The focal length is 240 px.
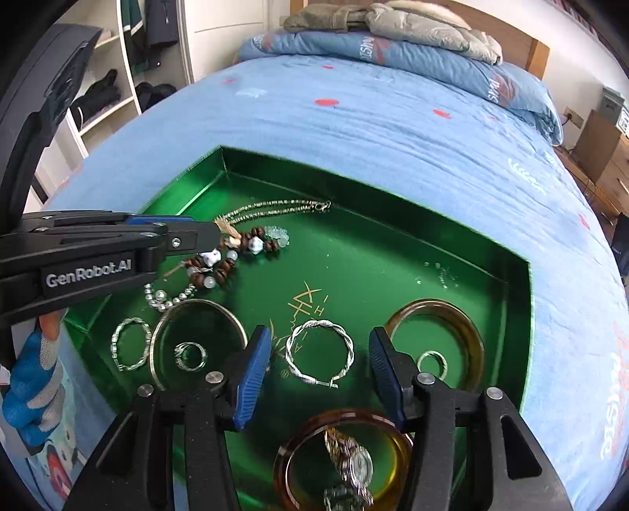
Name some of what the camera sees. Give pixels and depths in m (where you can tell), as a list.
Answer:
- green tray (507,252): 0.142 m
- blue bedspread (393,130): 0.306 m
- twisted silver ring (319,353)

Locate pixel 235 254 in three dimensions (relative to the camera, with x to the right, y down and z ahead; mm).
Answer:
(-60, -10, 165)

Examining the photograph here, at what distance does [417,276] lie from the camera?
0.541 feet

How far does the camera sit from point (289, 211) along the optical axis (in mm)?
194

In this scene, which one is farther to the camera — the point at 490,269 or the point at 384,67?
the point at 384,67

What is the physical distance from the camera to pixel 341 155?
0.825 feet

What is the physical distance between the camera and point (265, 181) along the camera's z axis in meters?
0.213

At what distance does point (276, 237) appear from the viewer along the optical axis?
6.67 inches

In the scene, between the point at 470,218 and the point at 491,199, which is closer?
the point at 470,218

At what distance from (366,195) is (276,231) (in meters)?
0.073

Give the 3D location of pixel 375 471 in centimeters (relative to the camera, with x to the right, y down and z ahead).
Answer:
(3.0, 11.1, 9.5)

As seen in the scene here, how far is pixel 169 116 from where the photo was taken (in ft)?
1.211

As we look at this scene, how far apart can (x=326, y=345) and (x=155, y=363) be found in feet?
0.367

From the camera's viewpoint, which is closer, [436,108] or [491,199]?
[491,199]

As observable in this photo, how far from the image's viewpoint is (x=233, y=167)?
0.217 metres

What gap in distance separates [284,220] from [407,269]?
10.2cm

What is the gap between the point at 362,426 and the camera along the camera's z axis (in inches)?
4.31

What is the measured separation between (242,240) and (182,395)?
0.115 m
